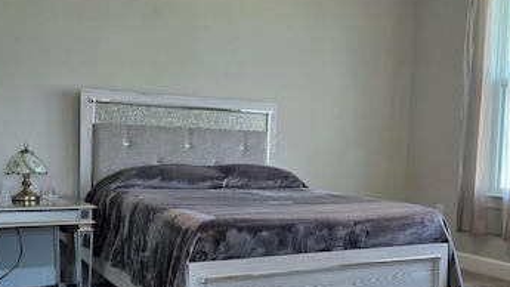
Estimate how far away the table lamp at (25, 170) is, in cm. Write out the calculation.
Opposite edges: (25, 143), (25, 205)
Actual span ≈ 33.3 cm
Apparent span = 205 - 143 = 62 px
Focal length ≈ 590 px
Distance = focal length * actual span / apparent span = 590 * 33.3 / 62 = 316.9 cm
